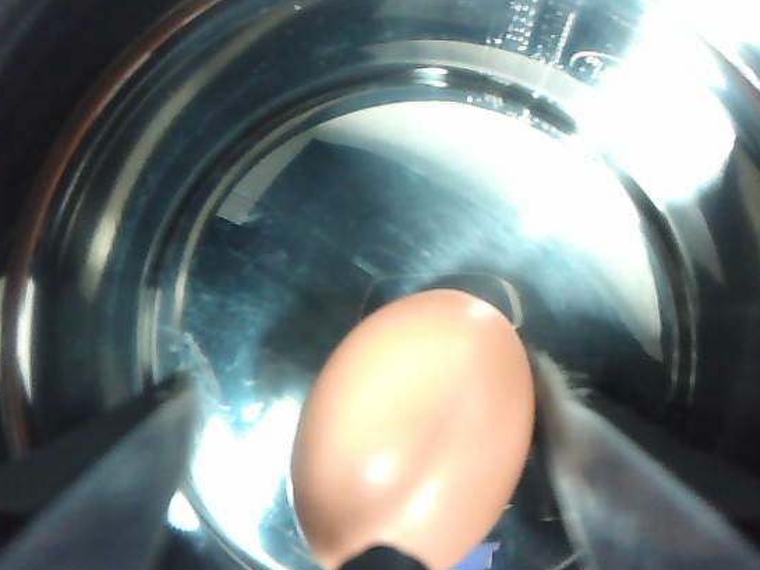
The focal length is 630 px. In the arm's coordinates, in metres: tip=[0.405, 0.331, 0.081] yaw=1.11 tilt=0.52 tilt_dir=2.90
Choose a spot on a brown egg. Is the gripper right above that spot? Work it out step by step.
Brown egg: at (419, 418)
Where the gripper would land: (371, 384)
Gap right in the image ≈ 0.012 m
Gap up in the image ≈ -0.003 m
Image right, in the arm's axes = (cos(yaw), sin(yaw)) = (cos(1.11), sin(1.11)) = (0.445, 0.896)
Image up, in the arm's axes = (-sin(yaw), cos(yaw)) = (-0.896, 0.445)
Move = gap right · image right + gap up · image up = 0.012 · (0.445, 0.896) + (-0.003) · (-0.896, 0.445) = (0.008, 0.009) m
Target = tip + move = (0.405, 0.331) + (0.008, 0.009) = (0.413, 0.340) m
Distance to move = √(0.008² + 0.009²) = 0.012 m
Lined up (within 0.02 m)? 0.012 < 0.02, so yes
